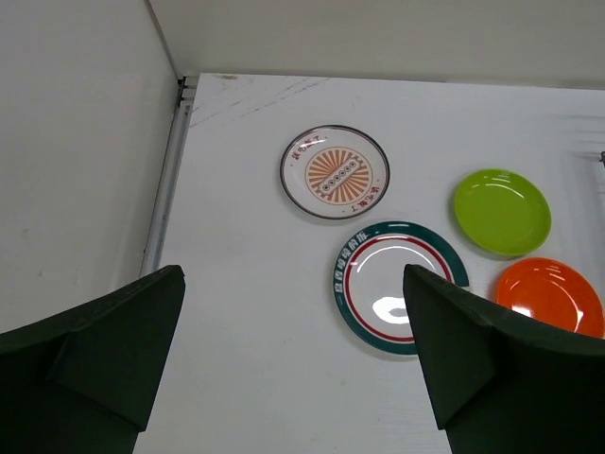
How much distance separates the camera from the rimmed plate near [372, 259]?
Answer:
About 56.0 cm from the camera.
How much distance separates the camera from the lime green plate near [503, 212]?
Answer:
About 58.7 cm from the camera.
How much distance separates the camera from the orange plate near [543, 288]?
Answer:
About 53.7 cm from the camera.
